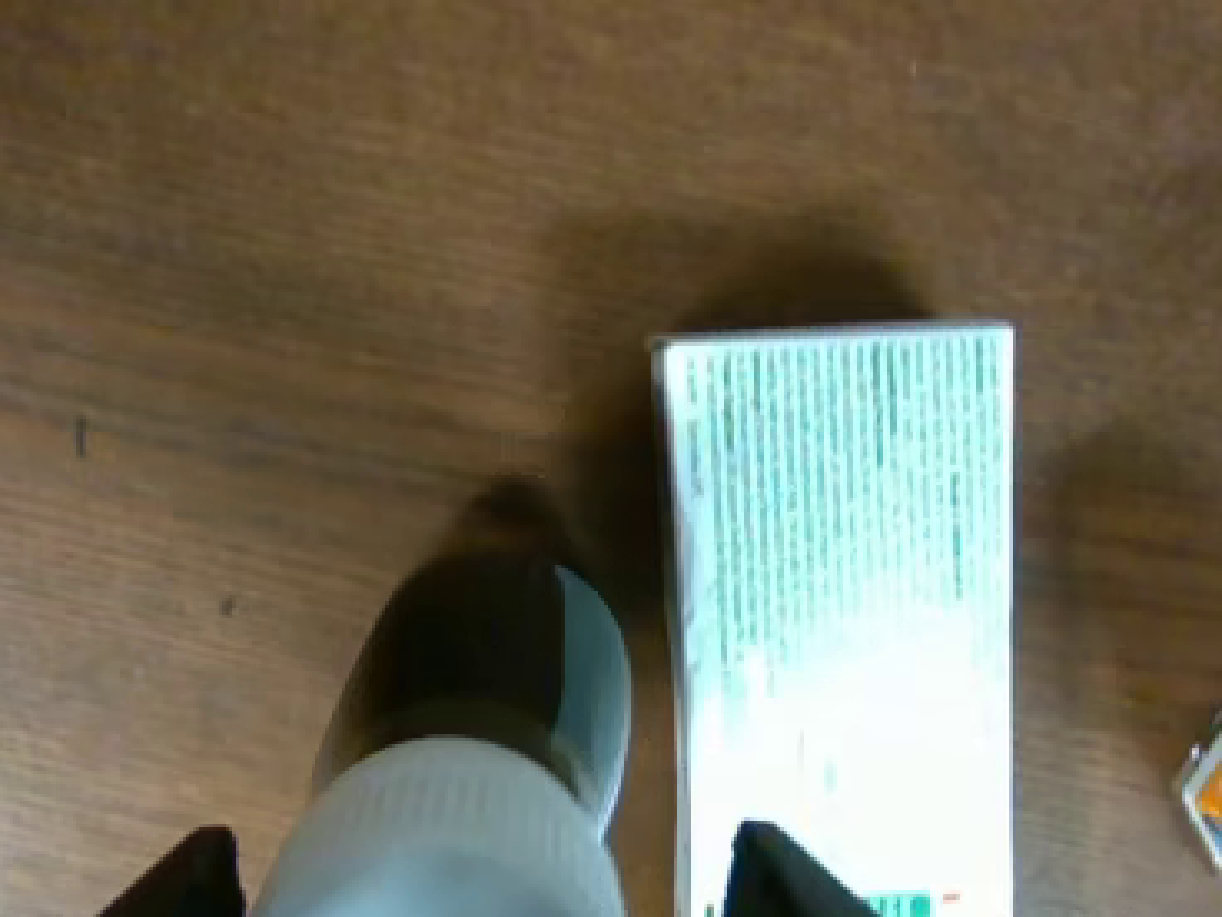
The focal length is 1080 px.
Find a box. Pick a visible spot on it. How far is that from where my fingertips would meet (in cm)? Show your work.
Where the fingertips would meet: pixel (481, 882), depth ≈ 9.5 cm
Box: pixel (841, 426), depth ≈ 15.6 cm
Ahead = object depth - fingertip depth = 15.6 - 9.5 = 6.1 cm
Right of the fingertips ≈ 5.2 cm
Down from the fingertips ≈ -4.4 cm
Straight-line distance = √(ahead² + right² + down²) = √(6.1² + 5.2² + (-4.4)²) = 9.1 cm
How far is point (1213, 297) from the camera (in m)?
0.18
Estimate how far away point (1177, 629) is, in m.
0.18
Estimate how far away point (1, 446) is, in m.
0.19
